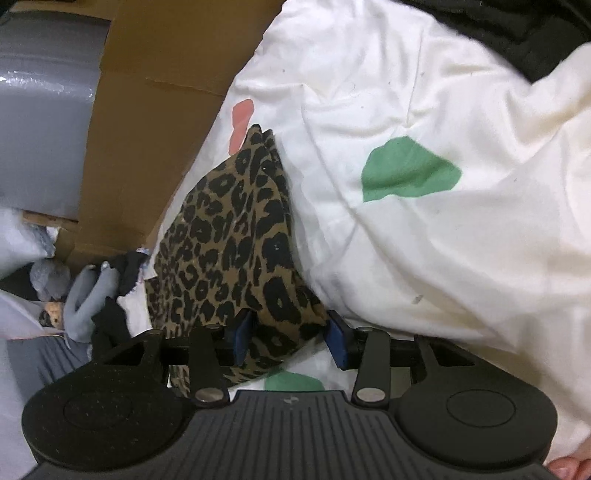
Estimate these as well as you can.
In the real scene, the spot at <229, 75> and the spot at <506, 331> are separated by 42cm, point to point.
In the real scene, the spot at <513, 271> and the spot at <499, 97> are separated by 8cm, point to point.
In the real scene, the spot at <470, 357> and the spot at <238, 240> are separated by 16cm, point to point.
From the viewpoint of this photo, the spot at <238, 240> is 19cm away.
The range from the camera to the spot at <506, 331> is 7cm.
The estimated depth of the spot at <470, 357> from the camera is 7cm.
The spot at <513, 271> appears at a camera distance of 7cm.
